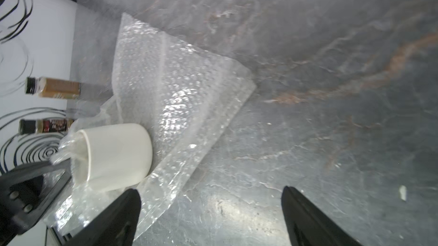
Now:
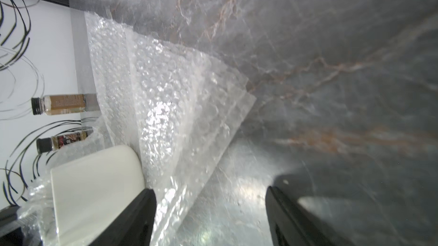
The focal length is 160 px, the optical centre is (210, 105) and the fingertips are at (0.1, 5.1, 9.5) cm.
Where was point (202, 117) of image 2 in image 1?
[217, 97]
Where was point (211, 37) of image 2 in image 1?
[230, 43]
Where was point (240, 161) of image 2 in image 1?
[242, 117]
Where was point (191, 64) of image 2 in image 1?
[214, 63]
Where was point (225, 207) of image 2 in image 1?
[228, 150]
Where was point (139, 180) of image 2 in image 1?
[149, 152]
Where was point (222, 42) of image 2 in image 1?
[237, 46]
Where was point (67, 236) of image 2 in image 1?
[95, 182]
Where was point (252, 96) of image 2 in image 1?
[254, 84]
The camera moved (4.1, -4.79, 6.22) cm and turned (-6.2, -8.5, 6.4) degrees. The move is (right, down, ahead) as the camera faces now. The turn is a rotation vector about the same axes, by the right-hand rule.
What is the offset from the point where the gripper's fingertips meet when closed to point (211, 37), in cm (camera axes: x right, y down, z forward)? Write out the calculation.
Match in image 1: (230, 43)
Lens distortion: small
Corrected for the turn = (230, 43) rotated by (6.2, 8.5, -6.4) degrees = (248, 17)
Disparity in x = 248 − 211 = 37 px
Pixels from centre = 248 − 210 = 38 px
Depth = (focal length × move right − pixels from centre × move ahead) ÷ disparity = (160 × 4.1 − 38 × 6.22) ÷ 37 = (656 − 236.36) ÷ 37 = 419.64 ÷ 37 = 11.3 cm
Right of the camera ≈ 0.1 cm
Down from the camera ≈ -4.5 cm
Offset = (right, down, depth) − fingertips = (0.1, -4.5, 11.3) − (0.1, 5.1, 9.5) = (0.0, -9.6, 1.8) cm
Between the fingers? no
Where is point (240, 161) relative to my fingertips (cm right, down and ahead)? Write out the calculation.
Match in image 1: (242, 117)
Lens distortion: small
Corrected for the turn = (242, 117) rotated by (6.2, 8.5, -6.4) degrees = (268, 95)
Disparity in y = 95 − 161 = -66 px
Pixels from centre = 95 − 105 = -10 px
Depth = (focal length × move down − pixels from centre × move ahead) ÷ disparity = (160 × (-4.79) − (-10) × 6.22) ÷ (-66) = (-766.4 − (-62.2)) ÷ (-66) = -704.2 ÷ (-66) = 10.7 cm
Right of the camera ≈ 2.0 cm
Down from the camera ≈ 3.5 cm
Offset = (right, down, depth) − fingertips = (2.0, 3.5, 10.7) − (0.1, 5.1, 9.5) = (1.9, -1.6, 1.2) cm
Between the fingers? no
